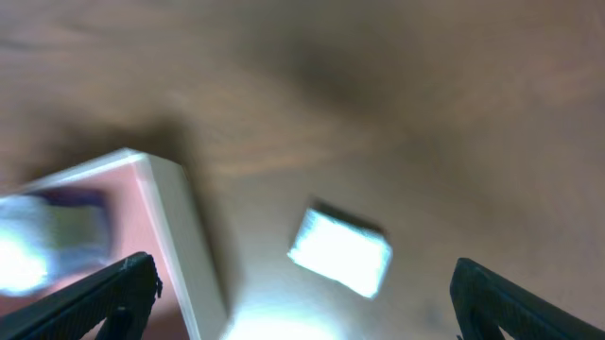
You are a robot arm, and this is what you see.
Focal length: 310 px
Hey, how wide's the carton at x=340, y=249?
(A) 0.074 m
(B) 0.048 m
(A) 0.074 m
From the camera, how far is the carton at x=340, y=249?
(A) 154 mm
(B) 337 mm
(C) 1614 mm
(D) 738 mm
(B) 337 mm
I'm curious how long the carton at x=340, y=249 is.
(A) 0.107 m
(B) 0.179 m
(A) 0.107 m
